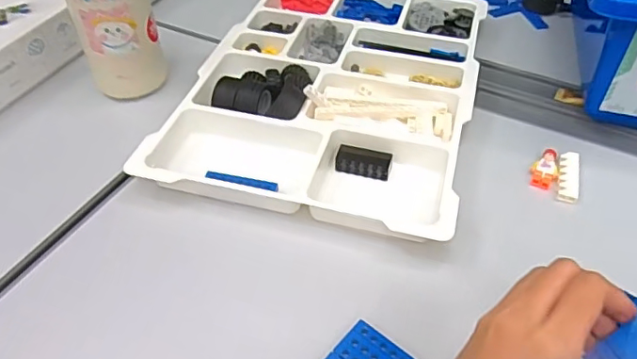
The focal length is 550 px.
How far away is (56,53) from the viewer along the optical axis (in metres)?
0.586

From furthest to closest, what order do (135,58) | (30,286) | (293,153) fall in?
1. (135,58)
2. (293,153)
3. (30,286)

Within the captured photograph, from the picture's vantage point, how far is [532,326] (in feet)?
0.860

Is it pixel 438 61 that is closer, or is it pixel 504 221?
pixel 504 221

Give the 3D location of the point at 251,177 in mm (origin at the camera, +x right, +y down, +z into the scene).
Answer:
(-57, -2, 473)

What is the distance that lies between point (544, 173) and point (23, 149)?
1.638 ft

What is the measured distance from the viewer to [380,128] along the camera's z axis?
495 millimetres

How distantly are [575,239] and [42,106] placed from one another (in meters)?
0.510

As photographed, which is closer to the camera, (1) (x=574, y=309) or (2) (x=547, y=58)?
(1) (x=574, y=309)

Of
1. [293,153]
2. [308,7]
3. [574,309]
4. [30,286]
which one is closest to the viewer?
[574,309]

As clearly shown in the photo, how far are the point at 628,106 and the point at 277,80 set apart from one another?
33.0 centimetres

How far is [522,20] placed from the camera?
678 mm

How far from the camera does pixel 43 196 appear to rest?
59.1 centimetres

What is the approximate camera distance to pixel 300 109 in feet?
1.644

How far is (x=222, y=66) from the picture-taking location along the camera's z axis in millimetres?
552

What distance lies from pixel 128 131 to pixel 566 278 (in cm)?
50.2

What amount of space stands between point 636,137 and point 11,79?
0.619 meters

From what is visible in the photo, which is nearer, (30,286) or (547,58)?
(30,286)

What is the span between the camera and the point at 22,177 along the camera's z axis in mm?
563

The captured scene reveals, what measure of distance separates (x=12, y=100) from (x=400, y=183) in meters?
0.396

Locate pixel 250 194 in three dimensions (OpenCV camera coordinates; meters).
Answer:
(-0.056, 0.012, 0.460)

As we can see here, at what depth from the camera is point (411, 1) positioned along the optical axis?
65.6cm

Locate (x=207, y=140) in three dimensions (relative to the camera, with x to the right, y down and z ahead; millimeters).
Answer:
(-100, -35, 496)
